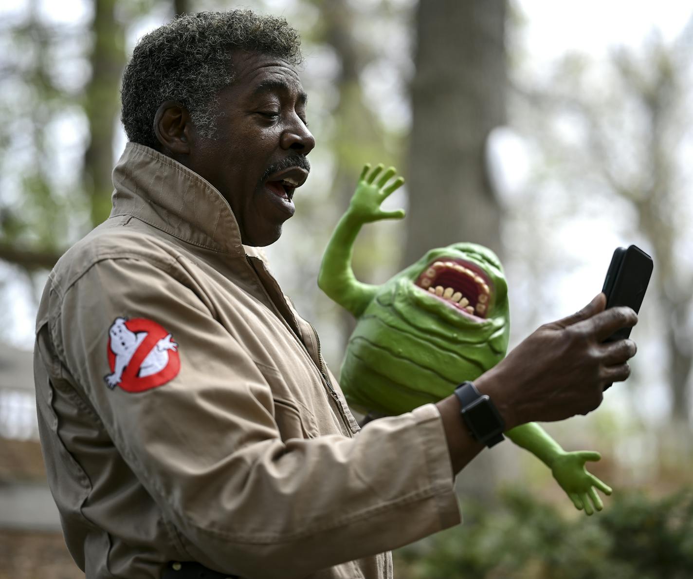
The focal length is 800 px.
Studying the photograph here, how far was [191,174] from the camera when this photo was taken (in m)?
1.98

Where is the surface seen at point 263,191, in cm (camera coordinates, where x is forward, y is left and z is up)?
(217, 23, 27)

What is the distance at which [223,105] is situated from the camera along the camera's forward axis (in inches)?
83.4

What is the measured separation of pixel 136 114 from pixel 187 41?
0.82 feet

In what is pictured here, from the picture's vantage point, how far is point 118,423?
1.57m

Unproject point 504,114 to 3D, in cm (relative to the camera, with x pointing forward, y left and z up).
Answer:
(723, -143, 158)

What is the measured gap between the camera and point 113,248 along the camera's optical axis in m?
1.75

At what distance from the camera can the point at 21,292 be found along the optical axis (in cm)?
942

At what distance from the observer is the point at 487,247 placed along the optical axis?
6.98m

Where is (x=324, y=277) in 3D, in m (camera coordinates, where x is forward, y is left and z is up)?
(3.00, 0.08, 0.04)

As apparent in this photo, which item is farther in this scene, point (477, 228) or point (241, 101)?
point (477, 228)

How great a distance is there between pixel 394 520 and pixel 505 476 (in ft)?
19.4

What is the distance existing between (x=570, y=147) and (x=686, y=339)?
19.9 ft

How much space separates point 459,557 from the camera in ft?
18.9

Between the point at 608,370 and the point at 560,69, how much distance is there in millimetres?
19100

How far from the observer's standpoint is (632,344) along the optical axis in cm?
170

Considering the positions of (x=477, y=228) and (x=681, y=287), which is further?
(x=681, y=287)

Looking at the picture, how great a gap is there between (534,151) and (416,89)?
13.2 metres

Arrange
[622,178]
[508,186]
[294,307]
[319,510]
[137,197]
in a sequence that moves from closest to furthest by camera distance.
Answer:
[319,510]
[137,197]
[294,307]
[508,186]
[622,178]

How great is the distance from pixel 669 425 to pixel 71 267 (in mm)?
15936

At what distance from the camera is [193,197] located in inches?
78.2

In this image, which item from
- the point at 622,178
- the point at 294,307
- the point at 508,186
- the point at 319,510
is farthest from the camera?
the point at 622,178

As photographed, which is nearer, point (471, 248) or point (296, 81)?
point (296, 81)
